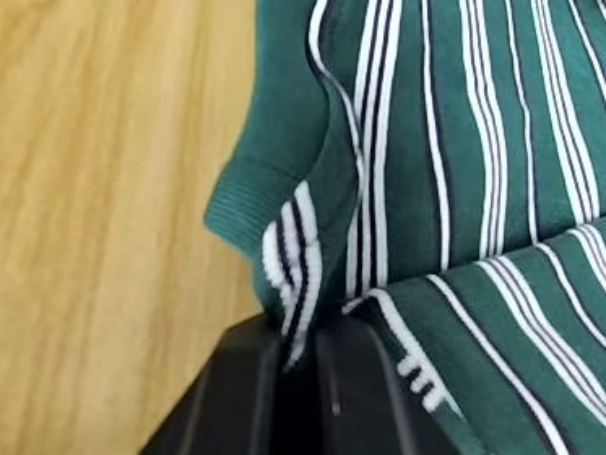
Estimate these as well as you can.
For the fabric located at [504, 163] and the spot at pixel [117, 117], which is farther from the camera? the fabric located at [504, 163]
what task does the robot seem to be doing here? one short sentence It seems to be gripping a striped cloth item, maybe to fold or move it.
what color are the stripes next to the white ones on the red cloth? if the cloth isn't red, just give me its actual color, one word Green
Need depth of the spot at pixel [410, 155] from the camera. 148 mm
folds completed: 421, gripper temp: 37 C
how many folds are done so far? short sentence 421 folds have been completed so far.
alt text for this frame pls A black gripper pinches a green fabric item with white and dark stripes on a light wood-look surface.
